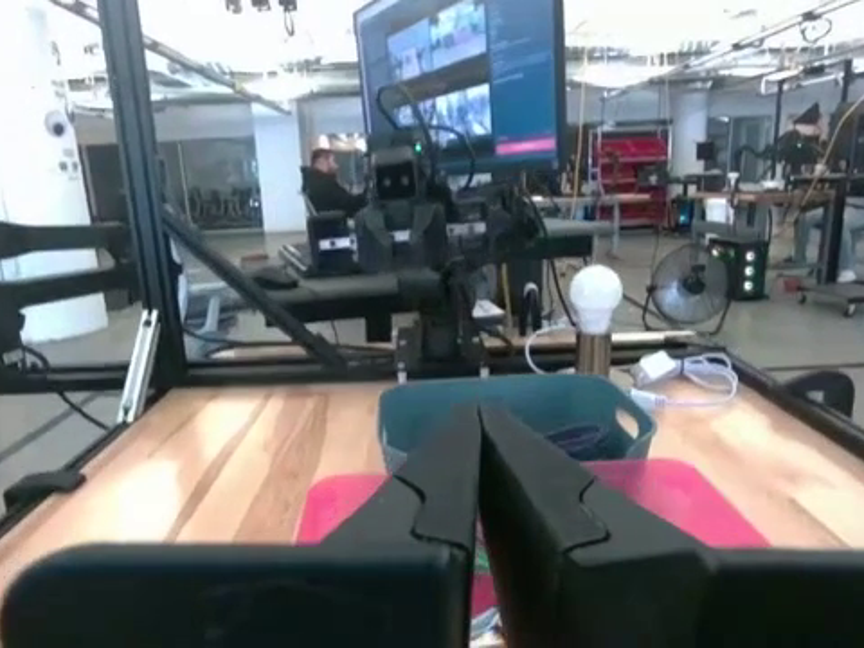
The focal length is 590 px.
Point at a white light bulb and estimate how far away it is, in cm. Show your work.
Position in the image: (594, 287)
Opposite edges: (595, 265), (595, 333)
Size in the image = 333 - 265 = 68 px
Physical size: about 7.6 cm
Distance = focal length * physical size / size in the image = 590 * 7.6 / 68 = 65.9 cm
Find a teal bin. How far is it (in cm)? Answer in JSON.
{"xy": [562, 404], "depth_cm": 51.2}
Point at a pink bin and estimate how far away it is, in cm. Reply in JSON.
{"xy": [663, 485], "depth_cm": 38.4}
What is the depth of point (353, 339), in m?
1.027
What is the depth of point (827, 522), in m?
0.423
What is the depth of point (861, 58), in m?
4.345
